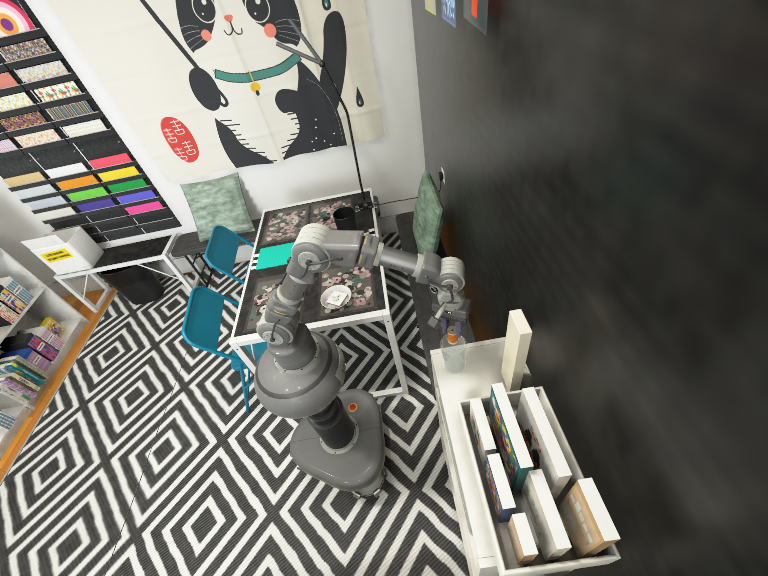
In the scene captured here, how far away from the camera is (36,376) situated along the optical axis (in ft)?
8.191

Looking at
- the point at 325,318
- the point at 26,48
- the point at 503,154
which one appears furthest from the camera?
the point at 26,48

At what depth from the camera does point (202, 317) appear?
181.8 cm

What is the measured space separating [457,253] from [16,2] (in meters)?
2.775

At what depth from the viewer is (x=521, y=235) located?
3.366 feet

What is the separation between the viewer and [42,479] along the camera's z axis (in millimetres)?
2120

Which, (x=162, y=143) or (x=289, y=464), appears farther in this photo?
(x=162, y=143)

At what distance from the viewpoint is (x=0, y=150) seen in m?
2.413

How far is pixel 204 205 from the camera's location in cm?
271.5

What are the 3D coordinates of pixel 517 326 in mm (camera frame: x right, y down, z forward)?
(323, 93, 860)

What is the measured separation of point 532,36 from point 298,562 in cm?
211.4

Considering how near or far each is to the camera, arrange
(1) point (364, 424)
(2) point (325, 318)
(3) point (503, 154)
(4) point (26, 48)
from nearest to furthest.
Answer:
1. (3) point (503, 154)
2. (2) point (325, 318)
3. (1) point (364, 424)
4. (4) point (26, 48)

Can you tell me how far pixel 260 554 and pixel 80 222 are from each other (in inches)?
112.45

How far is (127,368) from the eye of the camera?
2.618 metres

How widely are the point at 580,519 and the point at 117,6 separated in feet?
9.924

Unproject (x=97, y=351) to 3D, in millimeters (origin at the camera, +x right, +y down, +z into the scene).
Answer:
(-2254, 499, 2793)

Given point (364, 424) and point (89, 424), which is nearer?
point (364, 424)

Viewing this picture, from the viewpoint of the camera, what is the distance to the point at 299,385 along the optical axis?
118.7 cm

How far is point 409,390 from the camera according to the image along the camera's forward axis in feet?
6.978

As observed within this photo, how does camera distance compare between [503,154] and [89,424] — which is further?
[89,424]

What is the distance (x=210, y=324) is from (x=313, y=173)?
1.486 m

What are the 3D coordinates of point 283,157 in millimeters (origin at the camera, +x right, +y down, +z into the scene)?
(-753, -977, 2659)

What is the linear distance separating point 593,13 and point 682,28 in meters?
0.192
